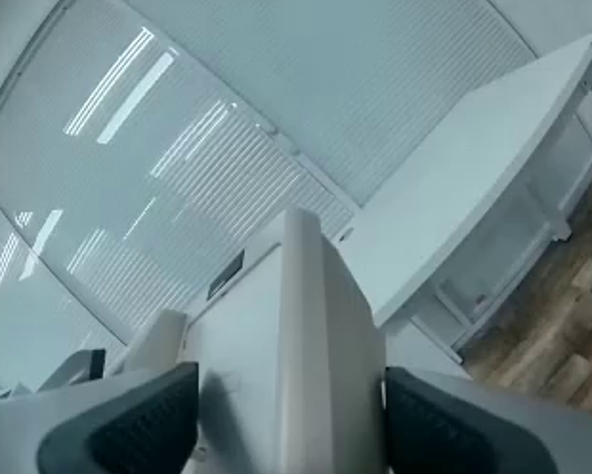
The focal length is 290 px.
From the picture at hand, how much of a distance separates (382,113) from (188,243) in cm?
88.2

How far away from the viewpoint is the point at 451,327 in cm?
113.4

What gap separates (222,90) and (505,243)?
1296mm

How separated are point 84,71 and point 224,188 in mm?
810

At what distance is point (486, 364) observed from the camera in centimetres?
98.6

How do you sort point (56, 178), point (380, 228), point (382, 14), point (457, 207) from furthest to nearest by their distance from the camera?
point (56, 178)
point (382, 14)
point (380, 228)
point (457, 207)

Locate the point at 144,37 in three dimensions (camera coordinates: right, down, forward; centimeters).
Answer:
(-60.2, -79.0, 91.3)

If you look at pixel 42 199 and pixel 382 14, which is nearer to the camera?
pixel 382 14

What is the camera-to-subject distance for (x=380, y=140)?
100.2 cm

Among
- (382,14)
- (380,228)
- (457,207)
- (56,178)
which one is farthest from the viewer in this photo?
(56,178)

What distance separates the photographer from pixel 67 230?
1.050 meters

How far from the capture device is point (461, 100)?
951 mm

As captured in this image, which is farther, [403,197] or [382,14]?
[382,14]

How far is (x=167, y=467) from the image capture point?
0.068 metres

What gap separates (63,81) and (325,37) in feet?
3.676

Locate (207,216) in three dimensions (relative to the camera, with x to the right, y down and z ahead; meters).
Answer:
(-0.334, -0.074, 1.052)

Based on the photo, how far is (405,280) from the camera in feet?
1.489

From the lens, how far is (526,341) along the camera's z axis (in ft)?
2.954

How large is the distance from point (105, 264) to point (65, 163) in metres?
0.470

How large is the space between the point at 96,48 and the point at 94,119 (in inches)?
12.35

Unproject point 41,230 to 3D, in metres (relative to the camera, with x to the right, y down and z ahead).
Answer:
(-1.154, -0.016, 1.047)

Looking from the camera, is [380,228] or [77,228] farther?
[77,228]

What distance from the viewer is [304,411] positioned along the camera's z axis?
0.059m
